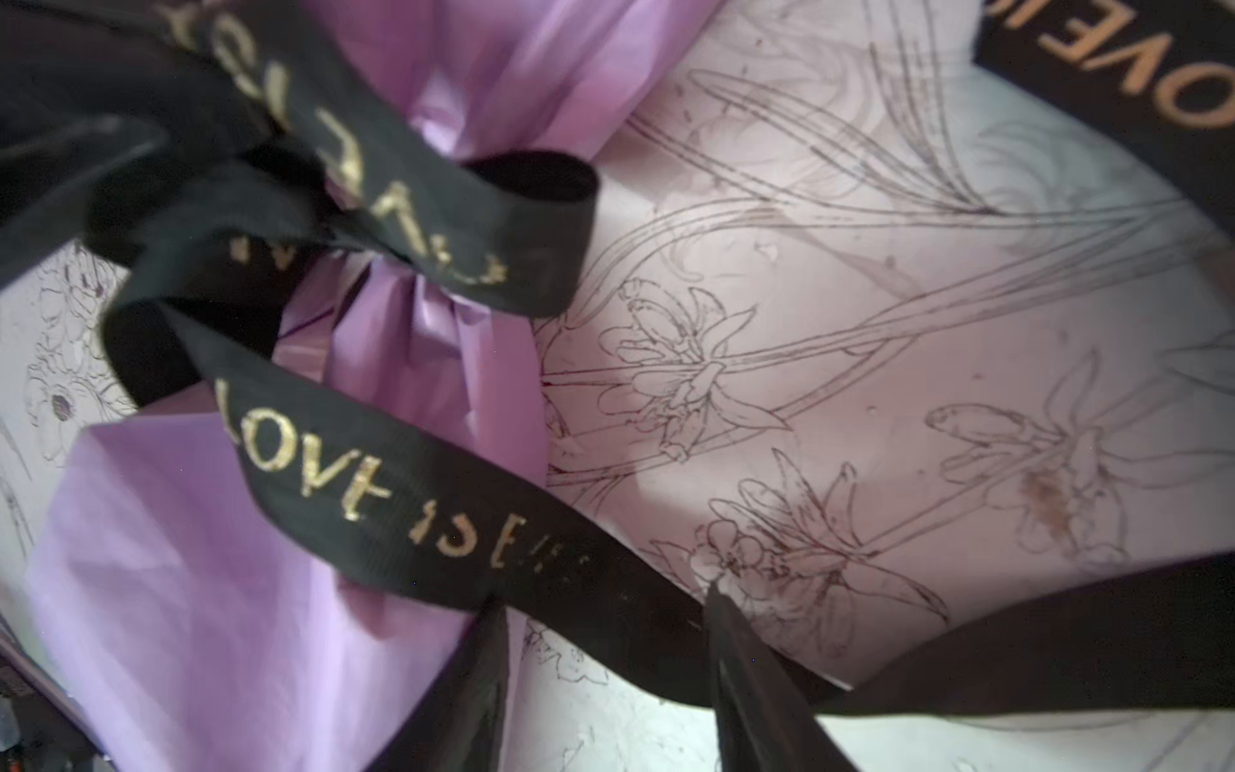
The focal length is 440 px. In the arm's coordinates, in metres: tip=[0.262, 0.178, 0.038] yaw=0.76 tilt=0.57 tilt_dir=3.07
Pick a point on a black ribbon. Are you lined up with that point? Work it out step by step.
Black ribbon: pixel (374, 494)
Spot straight below the gripper: (619, 596)
Error right in the picture ≈ -0.028 m
Error up in the picture ≈ 0.033 m
Picture right, in the arm's axes = (cos(yaw), sin(yaw)) = (cos(0.76), sin(0.76)) = (0.725, 0.689)
Picture up, in the arm's axes = (-sin(yaw), cos(yaw)) = (-0.689, 0.725)
Move = error right × picture right + error up × picture up = -0.028 × (0.725, 0.689) + 0.033 × (-0.689, 0.725) = (-0.043, 0.005) m
Goal = tip + move = (0.262, 0.178) + (-0.043, 0.005) = (0.219, 0.183) m
Length of the move = √((-0.043)² + 0.005²) = 0.043 m
Lined up (within 0.02 m)? 0.043 ≥ 0.02, so no
